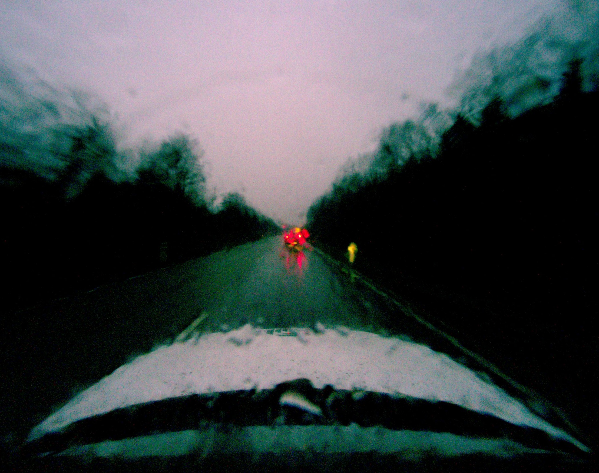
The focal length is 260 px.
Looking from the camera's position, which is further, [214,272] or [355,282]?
[355,282]

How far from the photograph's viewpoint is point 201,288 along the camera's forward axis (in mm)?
7019

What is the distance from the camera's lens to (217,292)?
6674 millimetres

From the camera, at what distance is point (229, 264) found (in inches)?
476

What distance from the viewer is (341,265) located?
11543 mm

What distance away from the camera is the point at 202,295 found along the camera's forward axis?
6.19 m

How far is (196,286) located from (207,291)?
2.23 feet

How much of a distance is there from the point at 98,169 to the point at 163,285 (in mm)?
12065

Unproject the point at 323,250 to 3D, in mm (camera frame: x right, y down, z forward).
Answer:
(1754, 1073, 19976)

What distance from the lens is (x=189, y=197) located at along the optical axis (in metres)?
26.7

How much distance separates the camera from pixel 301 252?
22.8m

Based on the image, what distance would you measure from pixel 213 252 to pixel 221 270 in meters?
9.53

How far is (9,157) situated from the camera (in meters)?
9.87

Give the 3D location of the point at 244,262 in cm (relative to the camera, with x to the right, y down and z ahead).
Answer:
(-272, 129, 1279)

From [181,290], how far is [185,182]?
101 feet

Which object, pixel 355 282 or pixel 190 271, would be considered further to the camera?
pixel 355 282

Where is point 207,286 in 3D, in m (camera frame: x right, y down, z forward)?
(-2.58, 1.38, 7.26)

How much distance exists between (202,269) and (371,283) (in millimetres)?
6635

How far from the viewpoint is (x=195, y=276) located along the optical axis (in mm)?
8689

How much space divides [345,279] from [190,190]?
2403cm
